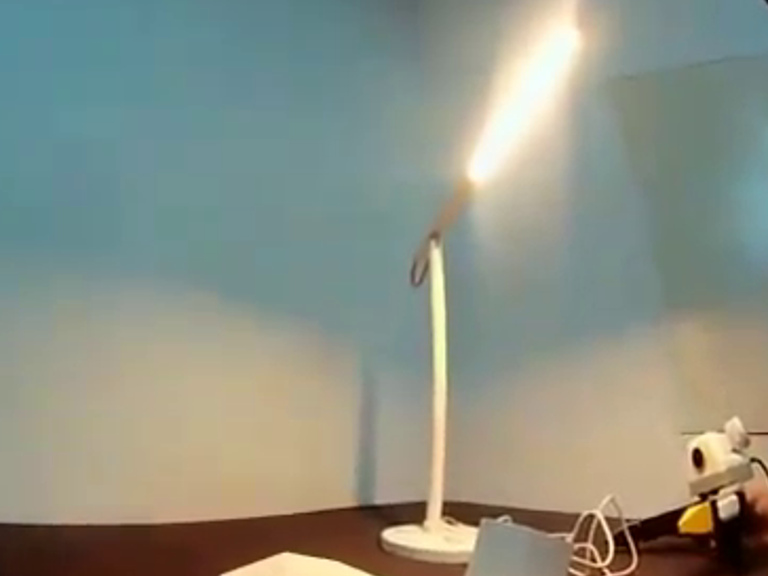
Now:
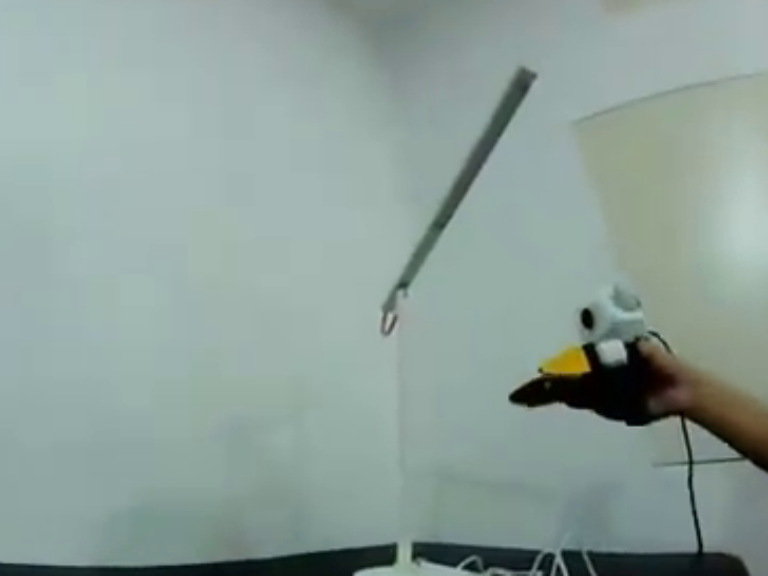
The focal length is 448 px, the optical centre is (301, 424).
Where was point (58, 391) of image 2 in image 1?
[77, 341]
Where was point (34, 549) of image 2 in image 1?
[52, 507]
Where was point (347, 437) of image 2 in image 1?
[374, 391]
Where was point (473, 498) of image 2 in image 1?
[499, 458]
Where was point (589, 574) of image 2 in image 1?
[626, 540]
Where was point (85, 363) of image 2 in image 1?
[105, 312]
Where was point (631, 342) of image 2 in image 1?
moved
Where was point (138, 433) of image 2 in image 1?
[161, 384]
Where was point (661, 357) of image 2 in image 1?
moved
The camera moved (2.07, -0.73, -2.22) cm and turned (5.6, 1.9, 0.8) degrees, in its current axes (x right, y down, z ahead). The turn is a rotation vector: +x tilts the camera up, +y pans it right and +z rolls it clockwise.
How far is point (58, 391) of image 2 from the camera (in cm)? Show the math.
Match in image 1: (77, 341)
Lens distortion: too large to triangulate
Estimated depth ≈ 54.7 cm
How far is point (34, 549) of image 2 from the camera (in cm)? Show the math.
Match in image 1: (52, 507)
Lens distortion: too large to triangulate
Estimated depth ≈ 50.5 cm
